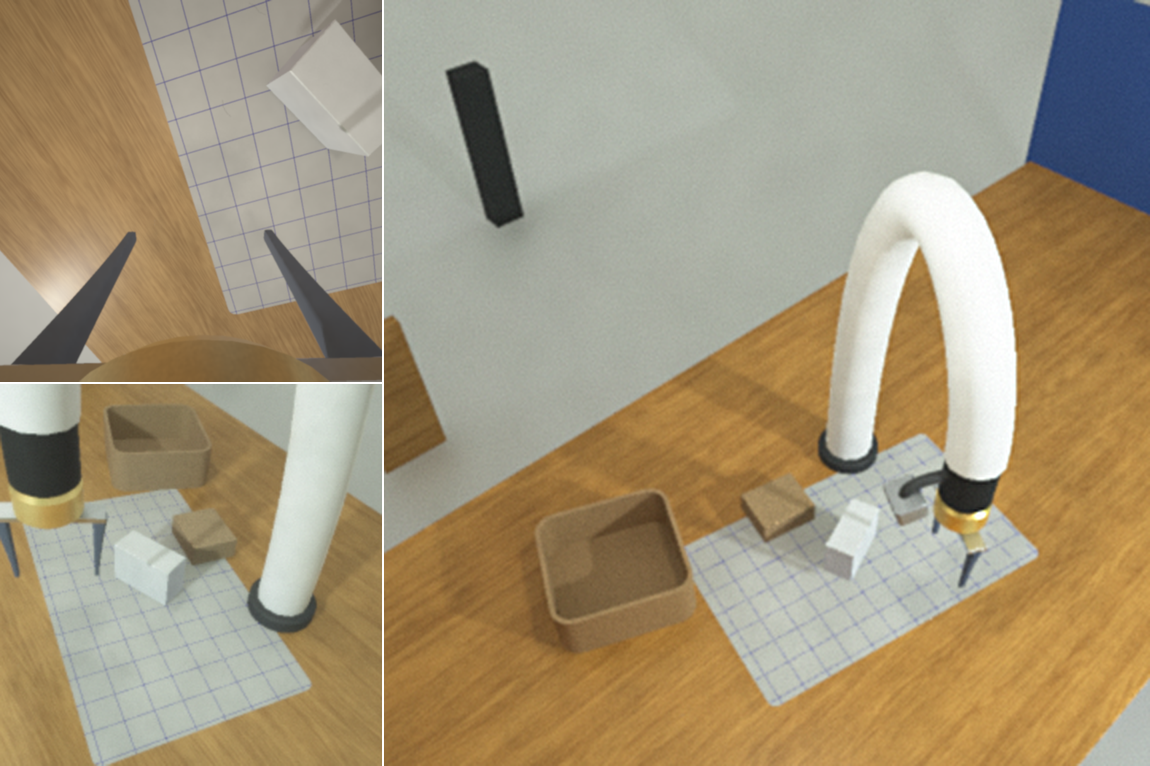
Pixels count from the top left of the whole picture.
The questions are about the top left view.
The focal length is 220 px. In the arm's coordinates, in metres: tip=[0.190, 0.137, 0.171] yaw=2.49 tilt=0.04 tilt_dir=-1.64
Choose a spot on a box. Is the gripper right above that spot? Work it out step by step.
Box: at (339, 93)
Going straight down, the gripper lands at: (202, 188)
Gap right in the picture ≈ 0.095 m
Gap up in the picture ≈ 0.083 m
Picture right, in the arm's axes = (cos(yaw), sin(yaw)) = (cos(2.49), sin(2.49)) = (-0.795, 0.606)
Picture up, in the arm's axes = (-sin(yaw), cos(yaw)) = (-0.606, -0.795)
Move = gap right * picture right + gap up * picture up = 0.095 * (-0.795, 0.606) + 0.083 * (-0.606, -0.795) = (-0.126, -0.008) m
Goal = tip + move = (0.190, 0.137) + (-0.126, -0.008) = (0.064, 0.129) m
Length of the move = sqrt((-0.126)^2 + (-0.008)^2) = 0.126 m
Lined up (within 0.02 m)? 0.126 >= 0.02, so no
